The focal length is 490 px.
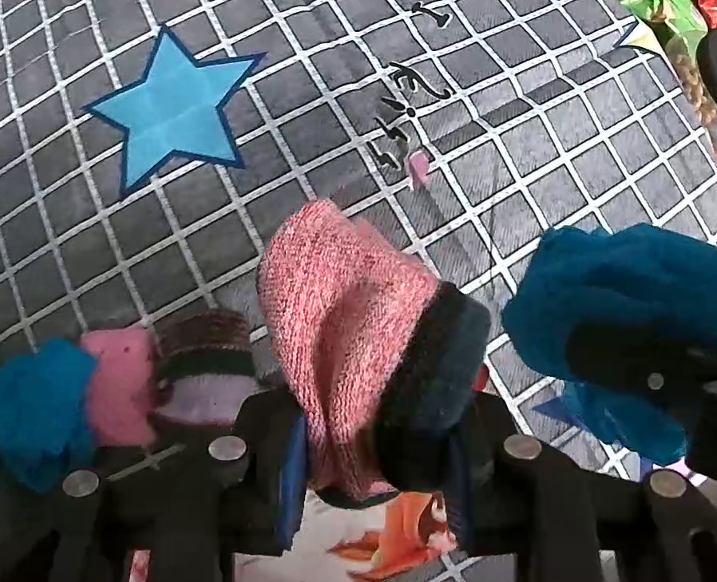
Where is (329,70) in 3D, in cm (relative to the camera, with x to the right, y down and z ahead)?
(-2.1, -15.1, 31.4)

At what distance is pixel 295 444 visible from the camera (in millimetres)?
87

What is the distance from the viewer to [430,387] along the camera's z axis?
0.092m

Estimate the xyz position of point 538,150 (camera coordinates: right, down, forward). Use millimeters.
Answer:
(126, -96, 316)

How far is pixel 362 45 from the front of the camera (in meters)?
0.318

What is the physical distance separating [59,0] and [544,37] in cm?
41.2

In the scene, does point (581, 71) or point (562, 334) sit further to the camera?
point (581, 71)

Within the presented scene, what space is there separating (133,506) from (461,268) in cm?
25.9

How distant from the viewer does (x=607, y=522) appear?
2.71 inches

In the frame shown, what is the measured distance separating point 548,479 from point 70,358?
0.863 ft

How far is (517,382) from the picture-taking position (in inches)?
11.73

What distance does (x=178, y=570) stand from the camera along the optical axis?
0.184 feet

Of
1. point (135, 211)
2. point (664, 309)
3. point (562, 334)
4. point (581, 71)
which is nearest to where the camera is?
point (664, 309)

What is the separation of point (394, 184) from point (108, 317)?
0.204 meters

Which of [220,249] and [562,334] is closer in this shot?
[562,334]

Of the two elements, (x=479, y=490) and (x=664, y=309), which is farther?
(x=664, y=309)

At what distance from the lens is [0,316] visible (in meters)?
0.279

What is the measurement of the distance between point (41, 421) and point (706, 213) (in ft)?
1.583

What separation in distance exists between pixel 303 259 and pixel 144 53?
0.302 meters

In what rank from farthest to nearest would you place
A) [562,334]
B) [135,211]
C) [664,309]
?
1. [135,211]
2. [562,334]
3. [664,309]

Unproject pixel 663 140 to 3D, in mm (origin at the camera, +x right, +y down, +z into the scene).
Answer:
(246, -115, 326)

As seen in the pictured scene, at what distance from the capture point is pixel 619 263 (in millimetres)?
140

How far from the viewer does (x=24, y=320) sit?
0.919ft
